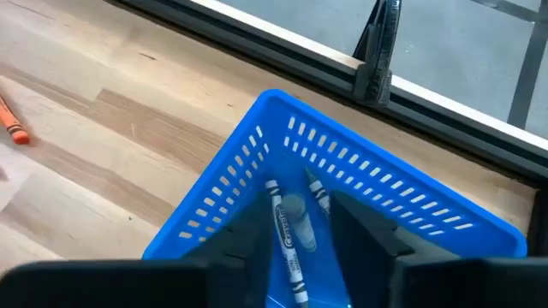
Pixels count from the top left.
- the blue basket at <360, 171> ahead of fingertips along the gripper's axis (centimeters): 6
- the blue basket at <360, 171> lateral displacement from the fingertips (centimeters; use signs: + is right): 4
